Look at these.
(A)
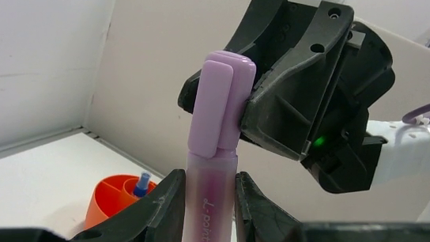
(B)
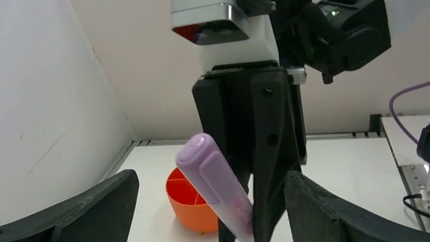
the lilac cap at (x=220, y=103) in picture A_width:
2 cm.
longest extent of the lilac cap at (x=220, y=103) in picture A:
5 cm.
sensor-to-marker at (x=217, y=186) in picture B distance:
17 cm.
